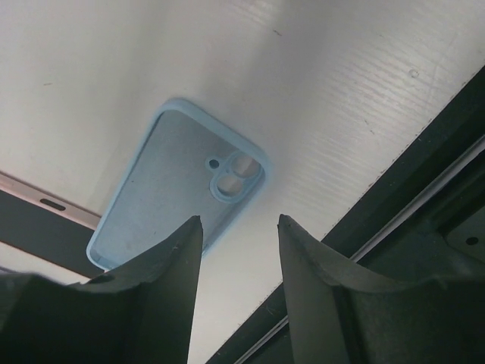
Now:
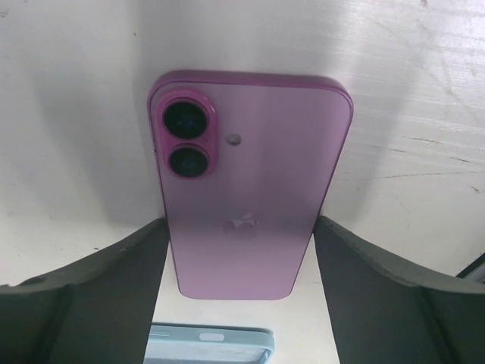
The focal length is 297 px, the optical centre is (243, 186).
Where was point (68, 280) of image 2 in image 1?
on the gripper
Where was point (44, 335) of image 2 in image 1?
on the gripper
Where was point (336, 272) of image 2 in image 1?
on the gripper
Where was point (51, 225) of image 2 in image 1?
out of view
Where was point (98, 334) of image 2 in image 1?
on the gripper
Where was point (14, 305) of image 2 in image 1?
on the gripper
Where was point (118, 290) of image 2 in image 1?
on the gripper
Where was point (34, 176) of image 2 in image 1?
out of view
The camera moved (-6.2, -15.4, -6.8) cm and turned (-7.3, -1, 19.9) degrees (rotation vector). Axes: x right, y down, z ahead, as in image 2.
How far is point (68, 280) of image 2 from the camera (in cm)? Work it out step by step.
In image 1: it moves with the camera, so can't triangulate
Estimated depth: about 7.0 cm
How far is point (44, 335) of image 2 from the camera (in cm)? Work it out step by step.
In image 1: it moves with the camera, so can't triangulate
Estimated depth: about 5.8 cm
